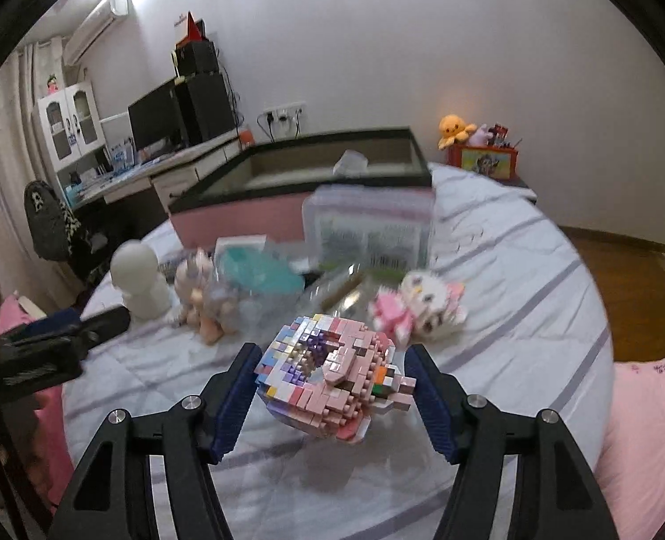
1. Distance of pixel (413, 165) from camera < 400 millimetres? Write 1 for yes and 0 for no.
1
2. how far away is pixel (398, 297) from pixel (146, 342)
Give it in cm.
18.6 centimetres
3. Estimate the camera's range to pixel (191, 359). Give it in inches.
Estimated at 6.1 inches.
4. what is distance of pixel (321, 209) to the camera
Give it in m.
Pixel (321, 209) sits about 0.180 metres away.
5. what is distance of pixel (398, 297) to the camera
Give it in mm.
Around 146 millimetres.
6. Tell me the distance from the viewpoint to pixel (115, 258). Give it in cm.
Around 17.0 centimetres.
